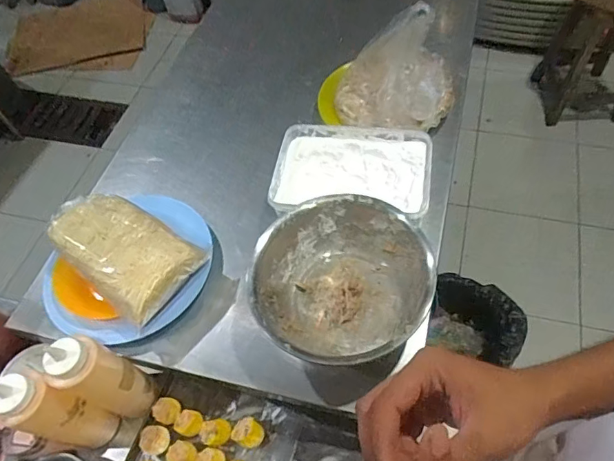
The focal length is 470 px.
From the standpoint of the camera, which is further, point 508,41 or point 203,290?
point 508,41

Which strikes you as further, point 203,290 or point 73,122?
point 73,122

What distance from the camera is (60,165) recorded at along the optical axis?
2.145 metres

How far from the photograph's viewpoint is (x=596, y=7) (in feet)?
6.494

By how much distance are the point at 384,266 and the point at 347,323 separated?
99mm

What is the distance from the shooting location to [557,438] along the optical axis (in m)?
0.346

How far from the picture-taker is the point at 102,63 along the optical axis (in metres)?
2.166

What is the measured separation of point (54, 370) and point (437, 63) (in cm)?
69.8

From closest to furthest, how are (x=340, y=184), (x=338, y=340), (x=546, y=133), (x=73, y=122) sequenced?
1. (x=338, y=340)
2. (x=340, y=184)
3. (x=546, y=133)
4. (x=73, y=122)

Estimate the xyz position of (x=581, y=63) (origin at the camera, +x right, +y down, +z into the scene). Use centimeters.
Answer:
(126.8, -77.1, 208.3)

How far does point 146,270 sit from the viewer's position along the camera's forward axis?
0.639 metres

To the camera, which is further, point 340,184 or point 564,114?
point 564,114

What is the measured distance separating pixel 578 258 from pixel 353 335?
4.680 ft

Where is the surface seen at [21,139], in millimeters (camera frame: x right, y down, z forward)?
(-1181, -380, 2068)

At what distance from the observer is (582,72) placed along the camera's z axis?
2155mm

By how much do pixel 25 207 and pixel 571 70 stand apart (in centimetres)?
255.8

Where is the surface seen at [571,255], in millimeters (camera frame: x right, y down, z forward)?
(989, 94, 1691)

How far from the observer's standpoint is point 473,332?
49.78 inches

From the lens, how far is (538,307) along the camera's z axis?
1.713 metres

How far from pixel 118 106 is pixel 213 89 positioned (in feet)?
4.828

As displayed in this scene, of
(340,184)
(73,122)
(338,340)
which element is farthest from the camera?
(73,122)

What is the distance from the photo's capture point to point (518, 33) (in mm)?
2187

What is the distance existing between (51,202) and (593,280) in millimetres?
2276
